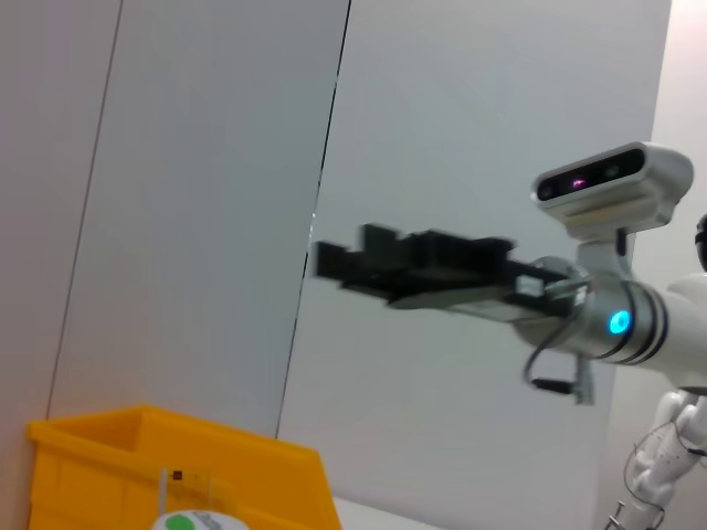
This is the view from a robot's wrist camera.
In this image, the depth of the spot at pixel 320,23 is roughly 850 millimeters.
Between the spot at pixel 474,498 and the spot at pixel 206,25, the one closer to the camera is the spot at pixel 206,25.
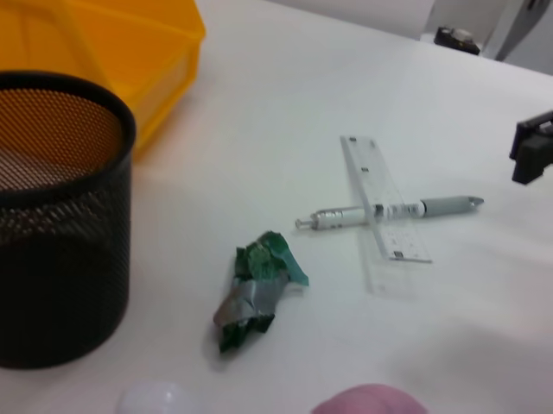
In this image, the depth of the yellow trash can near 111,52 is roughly 408 millimeters.
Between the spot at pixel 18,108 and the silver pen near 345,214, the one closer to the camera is the spot at pixel 18,108.
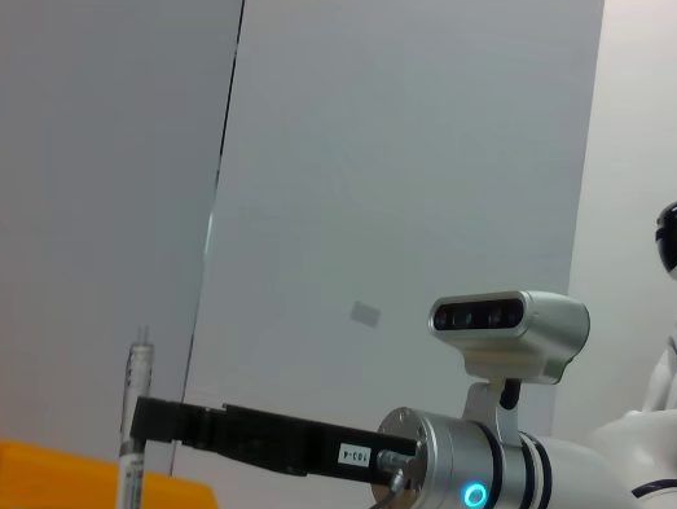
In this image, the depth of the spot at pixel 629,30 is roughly 2580 millimeters.
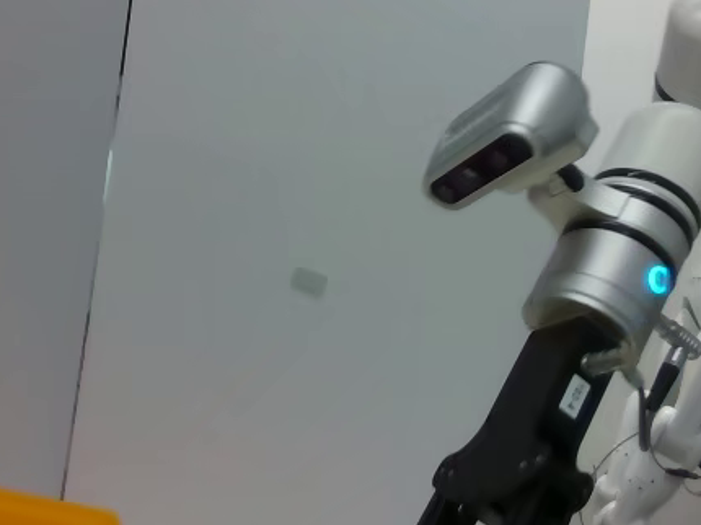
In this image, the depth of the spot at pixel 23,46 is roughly 728 millimeters.
